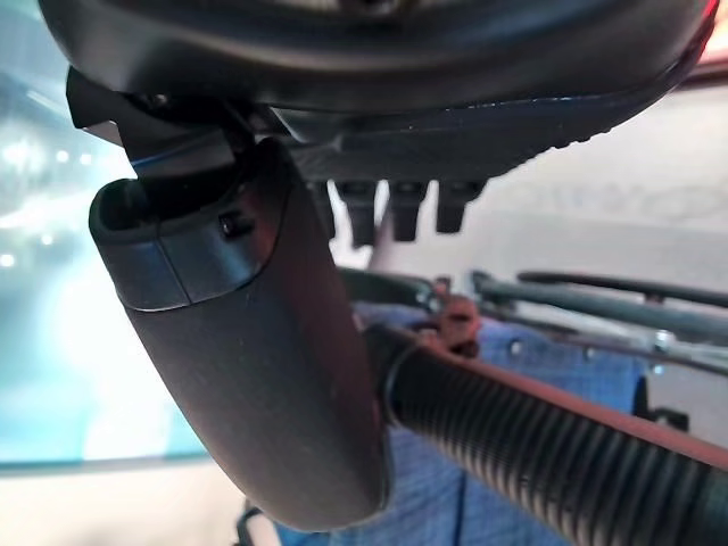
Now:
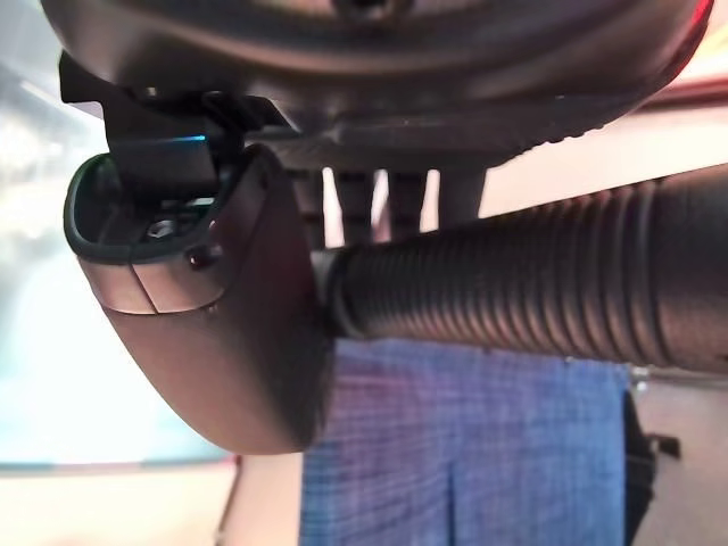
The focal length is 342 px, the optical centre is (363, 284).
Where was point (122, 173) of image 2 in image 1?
on the gripper
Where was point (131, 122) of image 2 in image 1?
on the gripper
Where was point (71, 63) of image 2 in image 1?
on the gripper
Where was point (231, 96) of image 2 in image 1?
on the gripper
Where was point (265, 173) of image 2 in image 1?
on the gripper
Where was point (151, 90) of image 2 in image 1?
on the gripper
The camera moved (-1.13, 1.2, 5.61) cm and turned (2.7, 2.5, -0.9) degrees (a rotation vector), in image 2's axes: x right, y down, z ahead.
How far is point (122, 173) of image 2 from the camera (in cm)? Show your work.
Match in image 1: it moves with the camera, so can't triangulate
Depth by eye ≈ 5.5 cm
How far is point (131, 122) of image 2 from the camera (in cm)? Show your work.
Match in image 1: it moves with the camera, so can't triangulate
Depth by eye ≈ 5.1 cm
